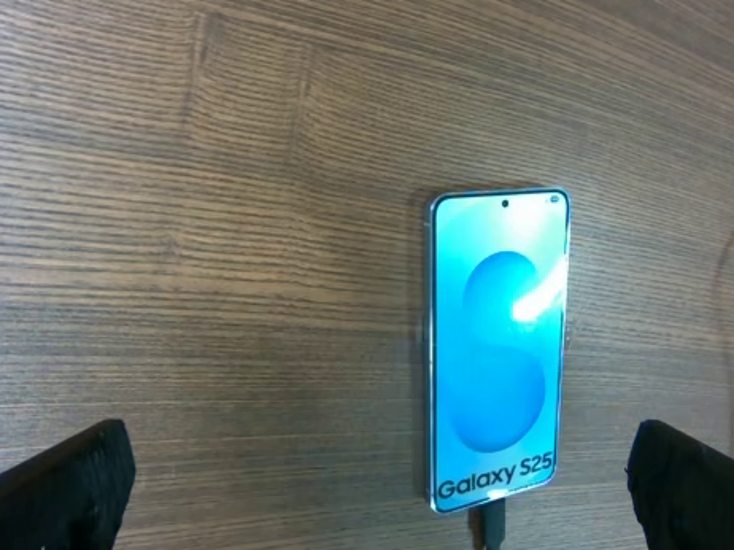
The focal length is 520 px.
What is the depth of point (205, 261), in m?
0.180
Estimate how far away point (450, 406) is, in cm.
22.4
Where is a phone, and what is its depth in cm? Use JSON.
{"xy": [498, 264], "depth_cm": 22.1}
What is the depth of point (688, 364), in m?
0.300
